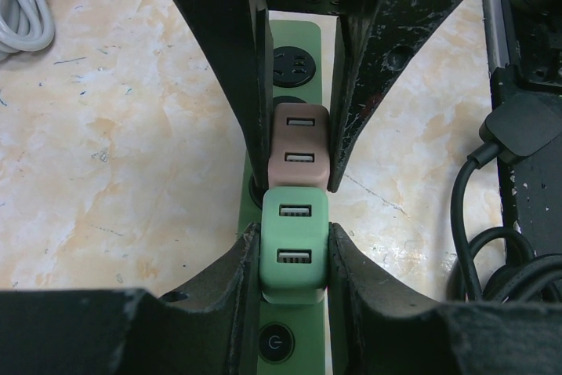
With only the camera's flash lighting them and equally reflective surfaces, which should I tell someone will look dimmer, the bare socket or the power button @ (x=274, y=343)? the bare socket
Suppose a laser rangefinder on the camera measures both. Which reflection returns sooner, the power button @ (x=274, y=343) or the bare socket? the power button
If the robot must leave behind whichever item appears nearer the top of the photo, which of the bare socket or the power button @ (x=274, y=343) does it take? the power button
